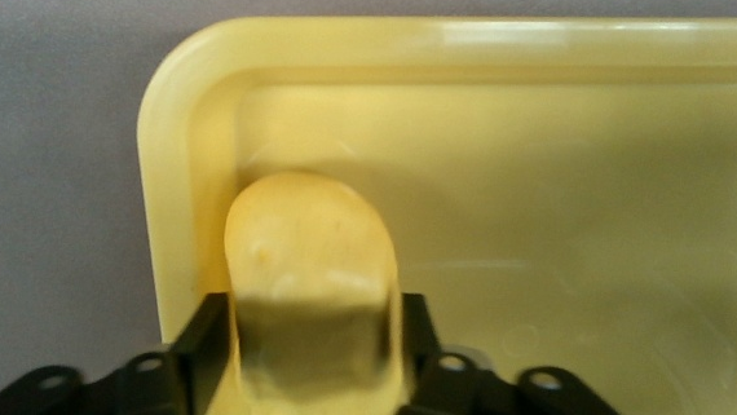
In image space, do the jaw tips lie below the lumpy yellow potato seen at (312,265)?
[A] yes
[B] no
A
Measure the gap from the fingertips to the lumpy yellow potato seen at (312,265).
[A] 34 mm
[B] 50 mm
A
